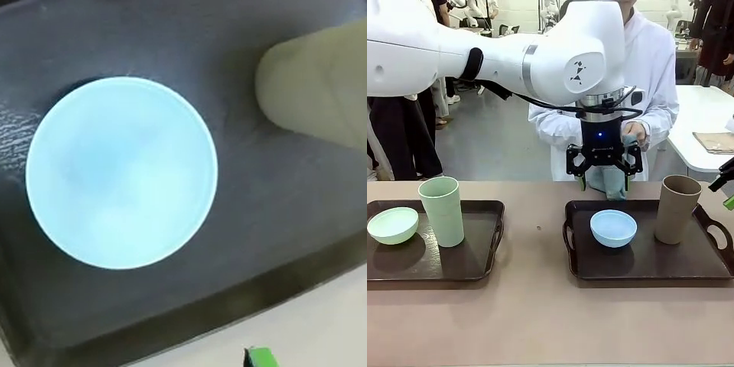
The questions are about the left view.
Question: From the camera, how far is the brown cup seen at [366, 96]? A rough figure will do. Reply in plain English.
Answer: The depth is 22 cm.

Question: Please identify which of point [343, 301] and point [143, 193] is nearest the camera. Reply in plain English.
Answer: The closer one is point [143, 193].

Question: Depth to the light blue bowl seen at [122, 193], please. A rough figure will do. Reply in plain English.
Answer: I'd estimate 28 cm.

